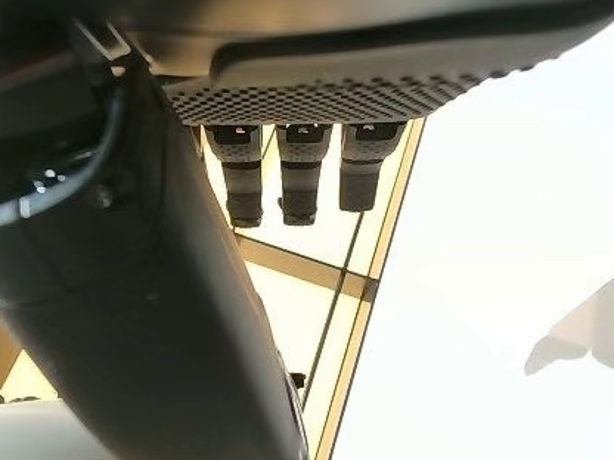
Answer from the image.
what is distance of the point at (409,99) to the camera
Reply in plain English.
Approximately 82 mm.
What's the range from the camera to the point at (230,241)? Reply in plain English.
It's roughly 69 mm from the lens.
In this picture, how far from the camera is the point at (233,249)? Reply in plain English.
Maybe 70 mm.
